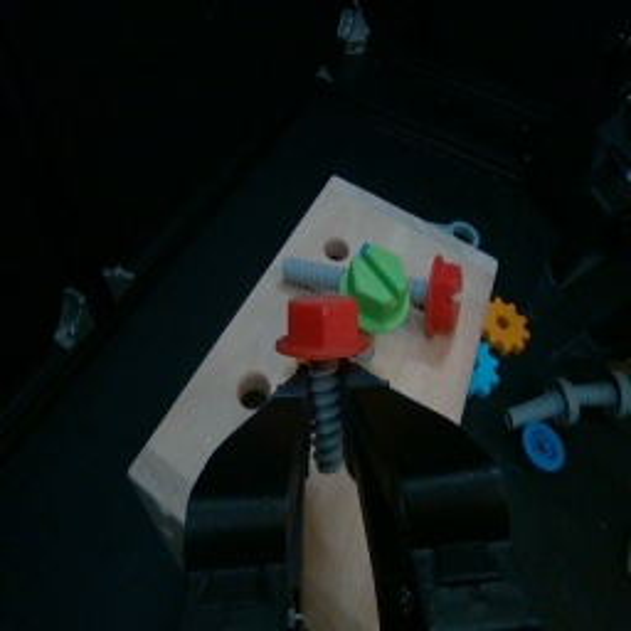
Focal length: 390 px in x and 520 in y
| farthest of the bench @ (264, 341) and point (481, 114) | point (481, 114) |
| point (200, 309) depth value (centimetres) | 33.5 |
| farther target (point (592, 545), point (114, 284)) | point (114, 284) |
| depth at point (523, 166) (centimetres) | 45.9 |
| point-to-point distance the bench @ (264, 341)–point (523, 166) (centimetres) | 41.3 |
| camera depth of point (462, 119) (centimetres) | 50.1 |
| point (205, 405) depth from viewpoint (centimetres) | 16.6 |
